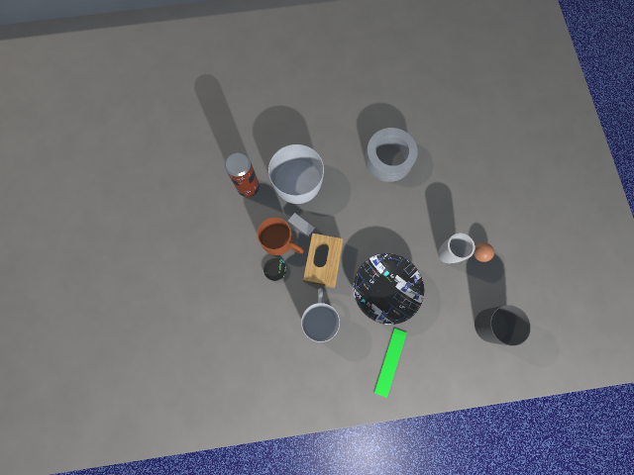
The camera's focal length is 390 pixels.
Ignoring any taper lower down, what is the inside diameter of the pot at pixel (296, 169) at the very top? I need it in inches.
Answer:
approximately 4.6 inches
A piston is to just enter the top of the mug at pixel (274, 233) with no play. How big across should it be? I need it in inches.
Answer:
approximately 2.6 inches
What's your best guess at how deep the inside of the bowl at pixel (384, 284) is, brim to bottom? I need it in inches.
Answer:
approximately 1.7 inches
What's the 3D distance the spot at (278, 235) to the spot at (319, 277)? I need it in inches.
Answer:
approximately 5.6 inches
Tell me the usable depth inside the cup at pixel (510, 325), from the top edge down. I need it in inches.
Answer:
approximately 3.3 inches
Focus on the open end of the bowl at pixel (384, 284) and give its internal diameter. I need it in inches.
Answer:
approximately 5.7 inches
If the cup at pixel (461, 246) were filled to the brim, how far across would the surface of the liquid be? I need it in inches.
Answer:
approximately 1.9 inches
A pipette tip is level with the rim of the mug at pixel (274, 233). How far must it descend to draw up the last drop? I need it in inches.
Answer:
approximately 2.3 inches
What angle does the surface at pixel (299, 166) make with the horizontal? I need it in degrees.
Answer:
approximately 0 degrees
